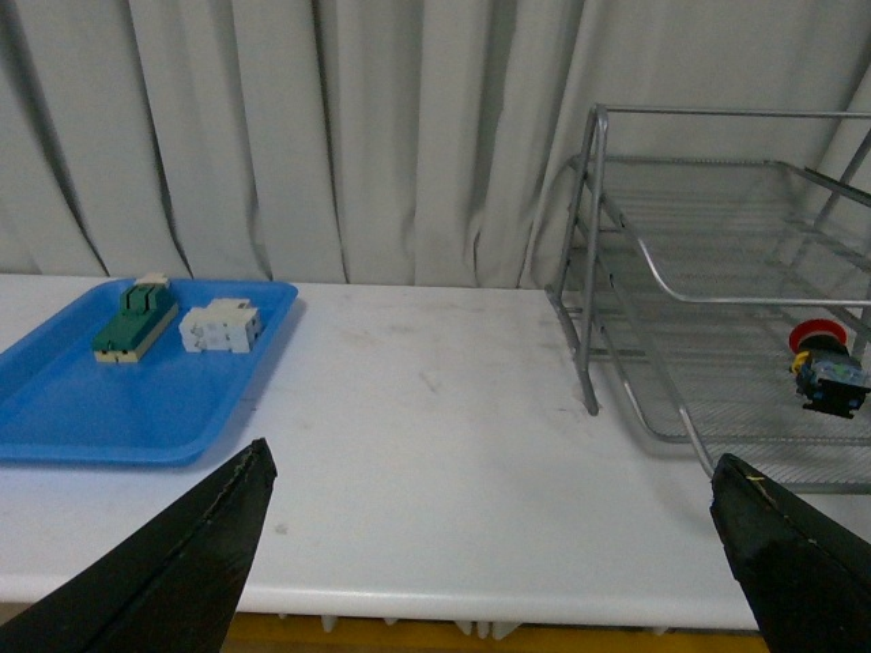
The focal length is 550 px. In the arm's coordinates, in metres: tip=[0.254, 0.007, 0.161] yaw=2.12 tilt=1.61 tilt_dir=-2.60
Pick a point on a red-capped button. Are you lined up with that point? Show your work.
Red-capped button: pixel (824, 372)
Spot straight below the gripper: below the picture
Error right in the picture: about 0.272 m
Error up in the picture: about 0.246 m
Picture right, in the arm's axes = (cos(yaw), sin(yaw)) = (cos(2.12), sin(2.12)) = (-0.522, 0.853)
Picture up, in the arm's axes = (-sin(yaw), cos(yaw)) = (-0.853, -0.522)
Move = error right * picture right + error up * picture up = 0.272 * (-0.522, 0.853) + 0.246 * (-0.853, -0.522) = (-0.352, 0.104) m
Goal = tip + move = (0.254, 0.007) + (-0.352, 0.104) = (-0.098, 0.111) m
Distance to move = sqrt((-0.352)^2 + 0.104^2) = 0.367 m
Lined up (within 0.02 m)? 0.367 >= 0.02, so no
